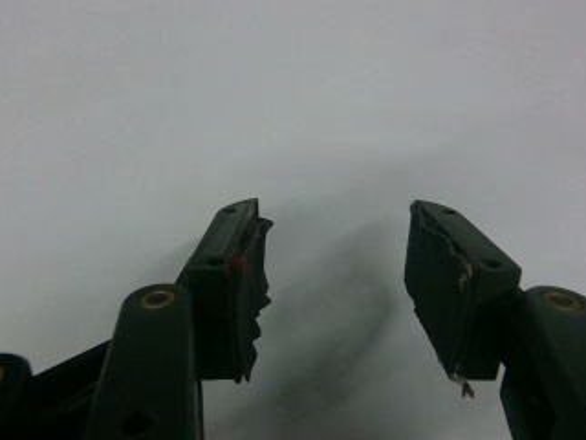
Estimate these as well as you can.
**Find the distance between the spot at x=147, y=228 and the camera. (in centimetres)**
around 13.2 centimetres

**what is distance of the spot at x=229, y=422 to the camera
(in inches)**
around 4.1 inches

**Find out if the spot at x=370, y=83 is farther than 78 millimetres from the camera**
yes

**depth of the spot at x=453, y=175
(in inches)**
around 5.2 inches

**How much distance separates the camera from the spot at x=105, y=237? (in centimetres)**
around 13.1 centimetres

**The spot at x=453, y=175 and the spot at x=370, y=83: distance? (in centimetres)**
around 4.9 centimetres

